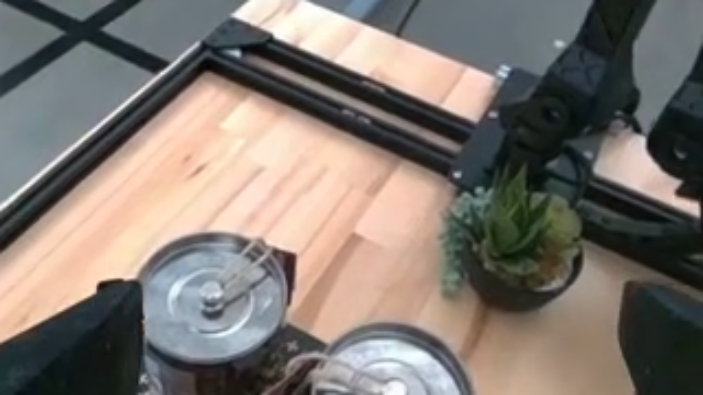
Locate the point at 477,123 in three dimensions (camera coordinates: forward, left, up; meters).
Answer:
(0.758, -0.133, 0.078)

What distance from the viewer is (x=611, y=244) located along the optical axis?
694 millimetres

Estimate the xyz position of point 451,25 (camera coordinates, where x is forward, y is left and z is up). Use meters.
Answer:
(2.516, -0.349, 0.608)

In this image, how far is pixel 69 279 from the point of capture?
60.2 centimetres

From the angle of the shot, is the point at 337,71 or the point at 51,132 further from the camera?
the point at 51,132

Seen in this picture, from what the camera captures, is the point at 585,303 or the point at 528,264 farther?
the point at 585,303

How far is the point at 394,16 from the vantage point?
2515 millimetres

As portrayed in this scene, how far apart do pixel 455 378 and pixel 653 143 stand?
336 mm

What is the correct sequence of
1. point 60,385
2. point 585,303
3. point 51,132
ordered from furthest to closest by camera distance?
point 51,132, point 585,303, point 60,385

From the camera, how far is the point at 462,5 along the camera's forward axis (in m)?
2.610

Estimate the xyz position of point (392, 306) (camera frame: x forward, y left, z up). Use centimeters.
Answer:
(62.4, -3.5, -9.5)

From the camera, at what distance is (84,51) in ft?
7.031

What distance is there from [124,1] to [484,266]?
2090mm

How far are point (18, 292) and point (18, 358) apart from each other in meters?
0.569

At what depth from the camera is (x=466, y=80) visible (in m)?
0.844

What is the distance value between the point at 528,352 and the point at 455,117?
0.912 feet

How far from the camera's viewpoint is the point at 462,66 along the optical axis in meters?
0.861

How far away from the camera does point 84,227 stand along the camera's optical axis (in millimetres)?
640

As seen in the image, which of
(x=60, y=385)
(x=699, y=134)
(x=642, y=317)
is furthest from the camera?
(x=699, y=134)

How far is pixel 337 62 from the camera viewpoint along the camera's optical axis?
32.92 inches

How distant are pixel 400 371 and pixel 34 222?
0.437 meters
